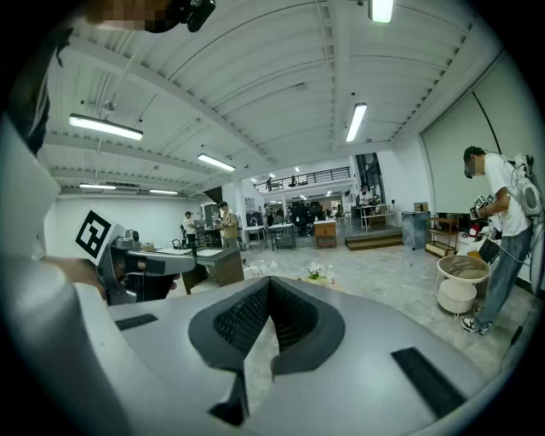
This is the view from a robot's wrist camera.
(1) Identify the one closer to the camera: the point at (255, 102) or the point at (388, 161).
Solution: The point at (255, 102) sits closer.
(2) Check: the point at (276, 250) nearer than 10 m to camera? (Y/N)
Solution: Y
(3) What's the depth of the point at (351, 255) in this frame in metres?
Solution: Looks like 2.62 m.
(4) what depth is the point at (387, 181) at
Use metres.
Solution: 3.56 m or so.
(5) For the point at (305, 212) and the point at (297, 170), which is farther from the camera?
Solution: The point at (297, 170) is more distant.
